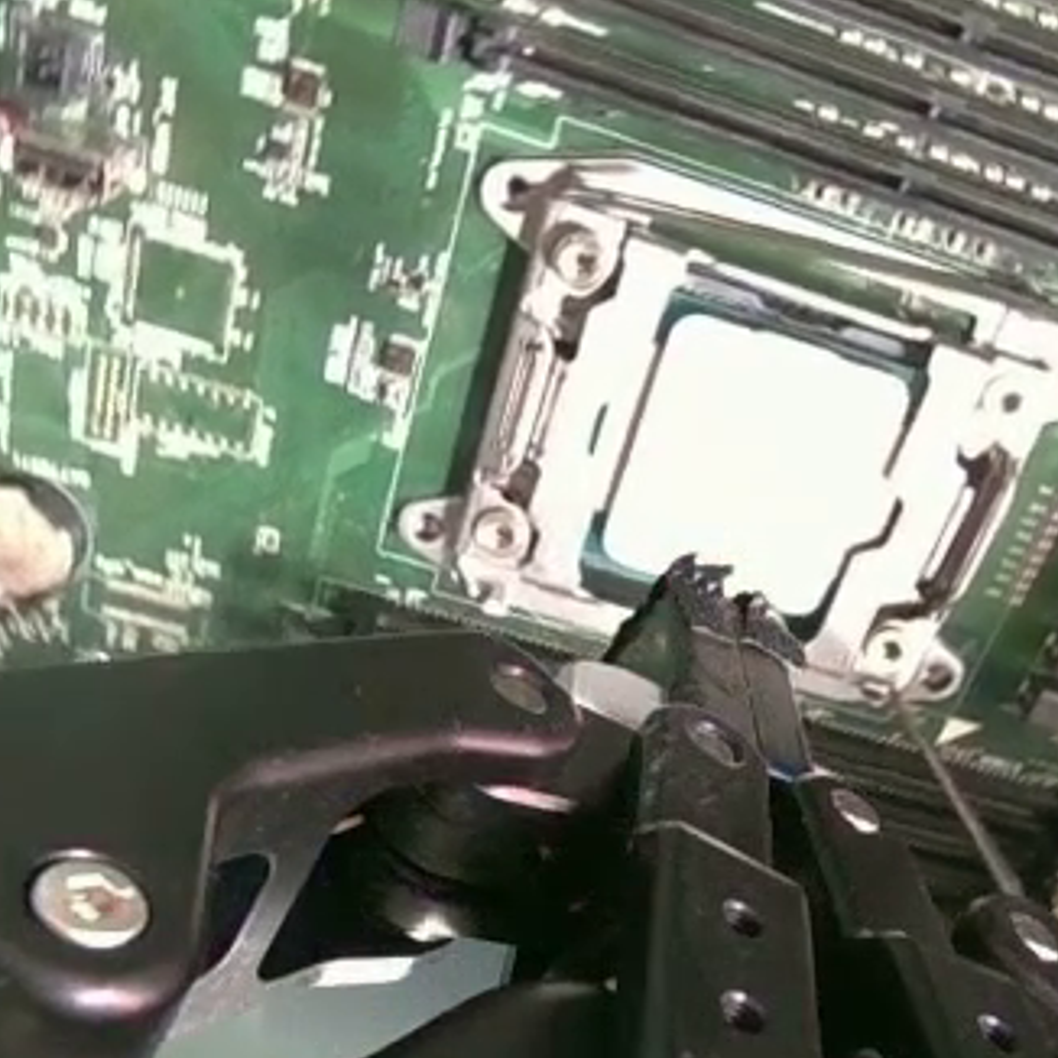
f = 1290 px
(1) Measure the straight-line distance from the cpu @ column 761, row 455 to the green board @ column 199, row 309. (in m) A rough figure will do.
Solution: 0.09 meters
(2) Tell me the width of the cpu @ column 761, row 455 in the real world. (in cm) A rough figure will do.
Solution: 4 centimeters
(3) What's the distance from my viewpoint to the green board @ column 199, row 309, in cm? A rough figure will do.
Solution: 20 centimeters
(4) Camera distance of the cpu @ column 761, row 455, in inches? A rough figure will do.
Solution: 8 inches
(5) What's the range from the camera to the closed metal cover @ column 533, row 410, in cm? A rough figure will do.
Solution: 20 centimeters
